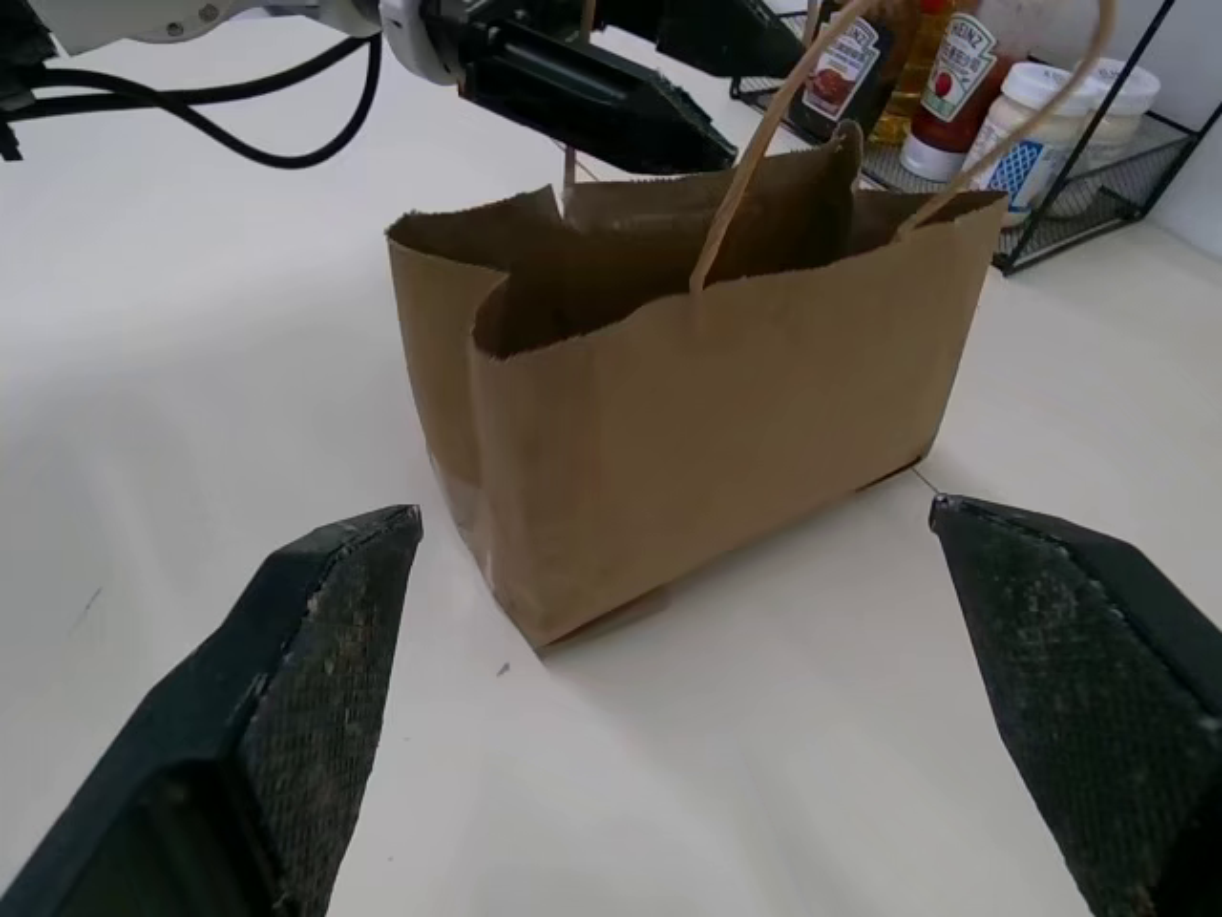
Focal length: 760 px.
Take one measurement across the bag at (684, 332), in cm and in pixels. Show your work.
Real span ≈ 23.5 cm
Opposite edges: (430, 451), (984, 193)
Span in the image = √((984 − 430)² + (451 − 193)²) = 611 px
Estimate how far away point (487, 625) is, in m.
0.289
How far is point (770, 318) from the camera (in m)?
0.245
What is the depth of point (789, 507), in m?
0.318
